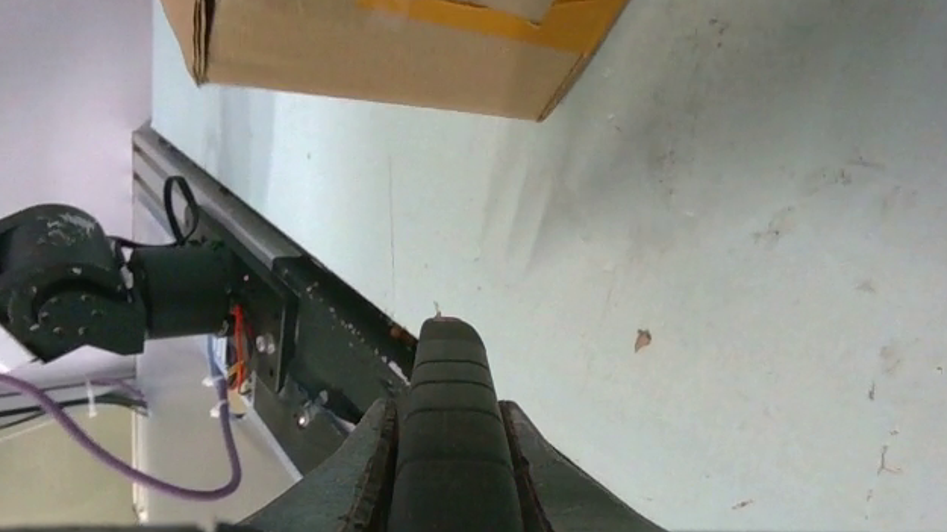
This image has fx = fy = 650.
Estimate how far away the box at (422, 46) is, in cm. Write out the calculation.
Actual span ≈ 11.9 cm
Edges: (182, 46), (596, 46)
Span in pixels = 596 - 182 = 414 px
Distance = focal length * actual span / span in pixels = 650 * 11.9 / 414 = 18.7 cm
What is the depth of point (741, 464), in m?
0.18
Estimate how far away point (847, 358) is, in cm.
15.7
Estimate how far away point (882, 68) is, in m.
0.14
